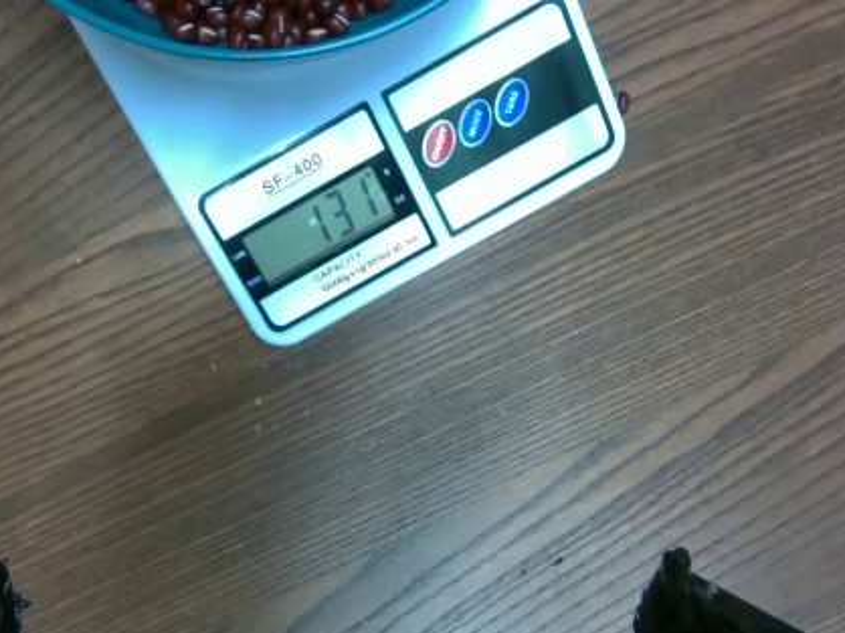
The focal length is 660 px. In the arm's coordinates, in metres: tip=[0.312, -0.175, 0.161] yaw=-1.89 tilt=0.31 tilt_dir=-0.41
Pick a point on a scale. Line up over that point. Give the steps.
Scale: at (350, 160)
Where the gripper would land: (325, 388)
Error right in the image ≈ 0.009 m
Error up in the image ≈ 0.085 m
Image right, in the arm's axes = (cos(yaw), sin(yaw)) = (cos(-1.89), sin(-1.89)) = (-0.314, -0.949)
Image up, in the arm's axes = (-sin(yaw), cos(yaw)) = (0.949, -0.314)
Move = error right × image right + error up × image up = 0.009 × (-0.314, -0.949) + 0.085 × (0.949, -0.314) = (0.078, -0.035) m
New position = tip + move = (0.312, -0.175) + (0.078, -0.035) = (0.390, -0.210) m
Length of the move = √(0.078² + (-0.035)²) = 0.085 m
Lined up already (within 0.02 m)? 0.085 ≥ 0.02, so no
